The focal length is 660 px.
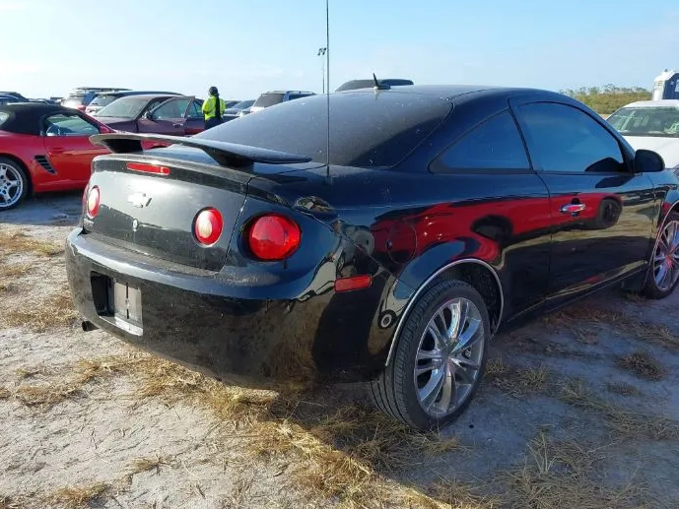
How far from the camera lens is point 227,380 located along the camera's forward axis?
8.02 ft

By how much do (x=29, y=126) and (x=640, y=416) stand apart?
7.66m

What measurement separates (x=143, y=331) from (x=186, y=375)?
0.80 metres

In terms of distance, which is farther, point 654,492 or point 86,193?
point 86,193

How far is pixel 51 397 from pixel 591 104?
44.8 meters

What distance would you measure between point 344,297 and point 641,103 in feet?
25.1

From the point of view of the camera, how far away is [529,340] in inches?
154

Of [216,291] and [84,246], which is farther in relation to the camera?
[84,246]

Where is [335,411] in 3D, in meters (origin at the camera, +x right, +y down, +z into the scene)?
(-0.02, 0.71, 2.99)

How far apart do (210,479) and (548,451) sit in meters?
1.35

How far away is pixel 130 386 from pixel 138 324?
0.75 metres

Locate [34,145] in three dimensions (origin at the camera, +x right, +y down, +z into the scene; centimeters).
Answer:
(-371, -133, 805)

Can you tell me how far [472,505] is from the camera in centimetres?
231

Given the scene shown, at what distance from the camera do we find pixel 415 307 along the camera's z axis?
102 inches

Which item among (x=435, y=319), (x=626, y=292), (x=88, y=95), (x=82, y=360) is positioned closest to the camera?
(x=435, y=319)

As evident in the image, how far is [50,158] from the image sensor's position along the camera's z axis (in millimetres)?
8164

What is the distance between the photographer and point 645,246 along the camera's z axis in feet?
14.1

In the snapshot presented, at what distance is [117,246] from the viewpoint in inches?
109

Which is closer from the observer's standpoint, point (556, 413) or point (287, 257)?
point (287, 257)

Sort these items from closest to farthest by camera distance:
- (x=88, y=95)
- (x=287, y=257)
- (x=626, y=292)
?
(x=287, y=257) → (x=626, y=292) → (x=88, y=95)

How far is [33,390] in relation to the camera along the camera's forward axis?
3.14 metres

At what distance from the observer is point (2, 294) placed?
4.57 meters

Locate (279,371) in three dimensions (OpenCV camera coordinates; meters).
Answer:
(-0.22, 0.42, 2.38)
